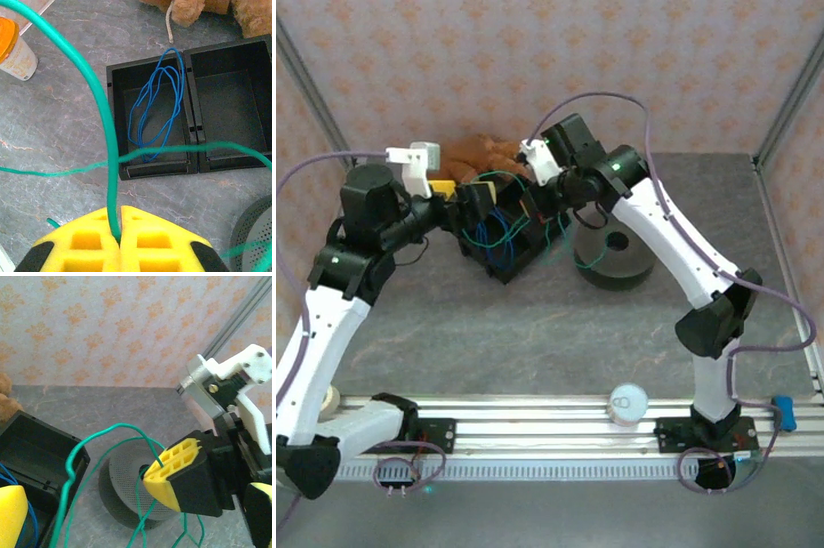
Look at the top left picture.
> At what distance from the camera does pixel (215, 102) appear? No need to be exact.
39 centimeters
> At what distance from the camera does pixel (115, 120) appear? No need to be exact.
33 centimeters
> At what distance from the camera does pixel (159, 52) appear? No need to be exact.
43 centimeters
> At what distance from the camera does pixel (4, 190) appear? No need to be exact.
42 centimeters
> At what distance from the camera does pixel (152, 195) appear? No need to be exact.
37 centimeters
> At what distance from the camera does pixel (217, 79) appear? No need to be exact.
40 centimeters
